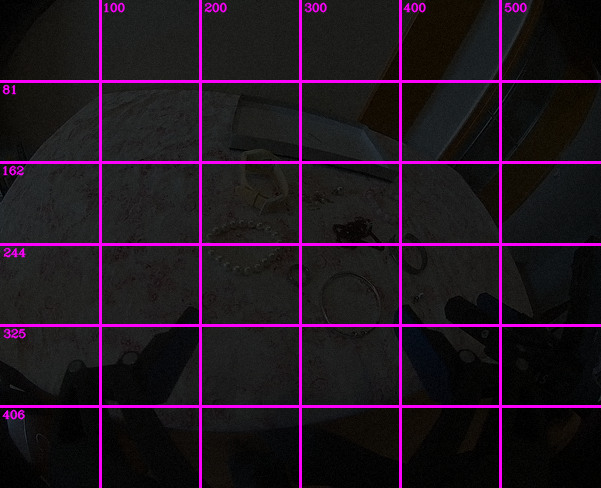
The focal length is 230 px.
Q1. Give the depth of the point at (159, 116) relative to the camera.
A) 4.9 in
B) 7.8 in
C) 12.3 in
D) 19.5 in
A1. C)

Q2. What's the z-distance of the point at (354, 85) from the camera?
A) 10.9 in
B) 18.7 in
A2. B)

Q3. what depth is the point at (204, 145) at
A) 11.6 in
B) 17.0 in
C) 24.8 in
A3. A)

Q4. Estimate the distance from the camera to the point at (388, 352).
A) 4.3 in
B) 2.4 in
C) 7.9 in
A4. C)

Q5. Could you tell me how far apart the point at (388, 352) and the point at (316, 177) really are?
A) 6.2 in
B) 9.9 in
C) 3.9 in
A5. B)

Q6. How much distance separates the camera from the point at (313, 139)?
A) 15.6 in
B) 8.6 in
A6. A)

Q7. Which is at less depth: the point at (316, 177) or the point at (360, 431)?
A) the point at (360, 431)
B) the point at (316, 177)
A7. B)

